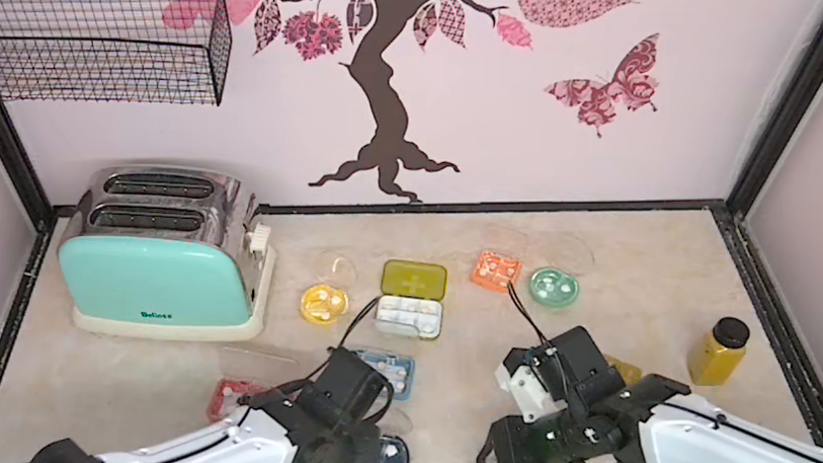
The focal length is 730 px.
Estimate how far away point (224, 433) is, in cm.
58.3
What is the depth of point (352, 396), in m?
0.72
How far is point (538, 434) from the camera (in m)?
0.78
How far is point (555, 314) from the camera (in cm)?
110.3
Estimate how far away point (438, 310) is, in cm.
109.1
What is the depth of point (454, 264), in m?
1.16
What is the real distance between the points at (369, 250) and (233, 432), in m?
0.62
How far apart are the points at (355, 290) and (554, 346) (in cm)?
44.2
